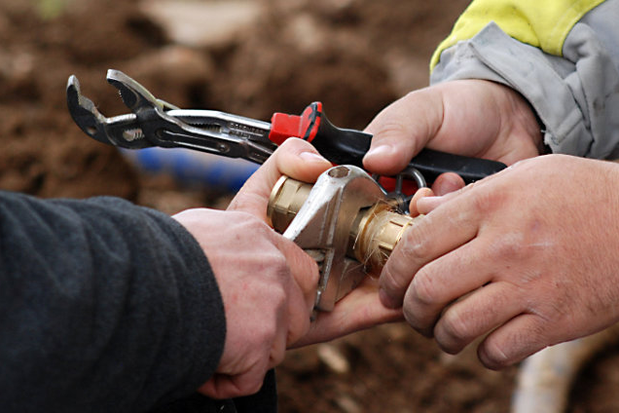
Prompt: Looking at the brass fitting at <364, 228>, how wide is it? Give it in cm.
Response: about 3.7 centimeters

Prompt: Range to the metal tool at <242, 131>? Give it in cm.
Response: about 61.2 centimeters

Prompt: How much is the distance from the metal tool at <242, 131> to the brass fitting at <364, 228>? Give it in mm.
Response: about 98 millimeters

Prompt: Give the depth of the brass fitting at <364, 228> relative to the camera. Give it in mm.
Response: about 573 millimeters

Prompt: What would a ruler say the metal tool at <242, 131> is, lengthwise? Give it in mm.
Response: about 252 millimeters

